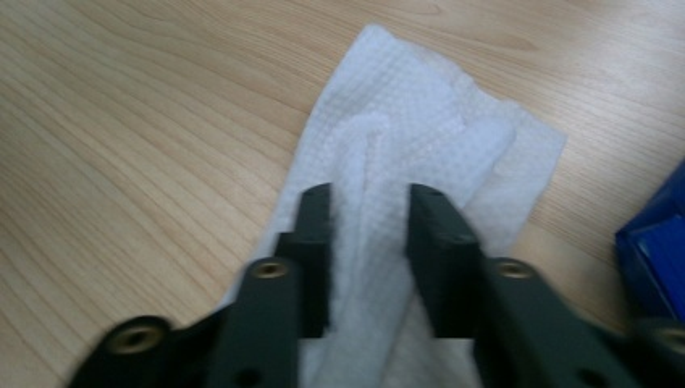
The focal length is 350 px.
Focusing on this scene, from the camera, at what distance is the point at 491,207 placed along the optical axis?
10.2 centimetres

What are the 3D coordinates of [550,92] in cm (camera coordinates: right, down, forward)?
(9.1, -4.4, 15.2)

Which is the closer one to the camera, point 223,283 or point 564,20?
point 223,283

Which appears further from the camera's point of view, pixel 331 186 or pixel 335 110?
pixel 335 110

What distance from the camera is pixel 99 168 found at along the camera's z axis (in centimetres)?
12.9

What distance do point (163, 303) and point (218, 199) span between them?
37 mm

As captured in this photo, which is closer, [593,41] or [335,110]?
[335,110]

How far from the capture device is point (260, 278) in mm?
63

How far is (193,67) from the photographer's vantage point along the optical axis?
0.16 meters

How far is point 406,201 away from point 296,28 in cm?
12.0

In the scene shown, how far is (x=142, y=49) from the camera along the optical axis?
166mm

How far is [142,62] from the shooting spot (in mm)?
161

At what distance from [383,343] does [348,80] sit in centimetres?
9.2

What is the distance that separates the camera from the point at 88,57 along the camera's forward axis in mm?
162

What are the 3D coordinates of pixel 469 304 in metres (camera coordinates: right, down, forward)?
(0.026, 0.023, 0.072)

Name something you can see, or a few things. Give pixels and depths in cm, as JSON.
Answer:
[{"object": "white wipe", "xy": [420, 128], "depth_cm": 11.8}]

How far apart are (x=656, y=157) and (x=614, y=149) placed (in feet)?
0.05

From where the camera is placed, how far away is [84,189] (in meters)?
0.12
